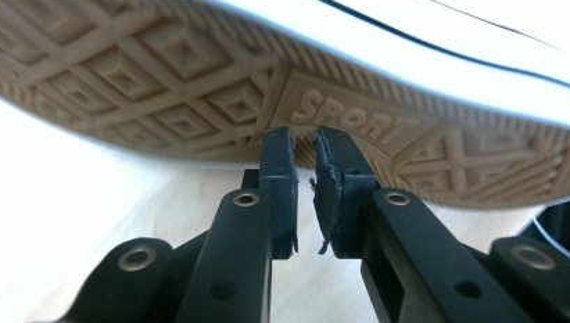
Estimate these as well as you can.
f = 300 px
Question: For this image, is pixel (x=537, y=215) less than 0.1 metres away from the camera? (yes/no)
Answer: no

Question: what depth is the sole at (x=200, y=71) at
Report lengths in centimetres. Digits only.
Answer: 9.4

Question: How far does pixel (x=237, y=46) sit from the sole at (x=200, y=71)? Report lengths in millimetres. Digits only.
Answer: 15

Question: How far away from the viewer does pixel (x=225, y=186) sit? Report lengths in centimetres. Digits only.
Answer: 14.9

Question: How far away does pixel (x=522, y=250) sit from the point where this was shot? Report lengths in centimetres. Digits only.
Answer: 6.2

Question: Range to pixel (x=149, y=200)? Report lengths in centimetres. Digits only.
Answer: 14.7

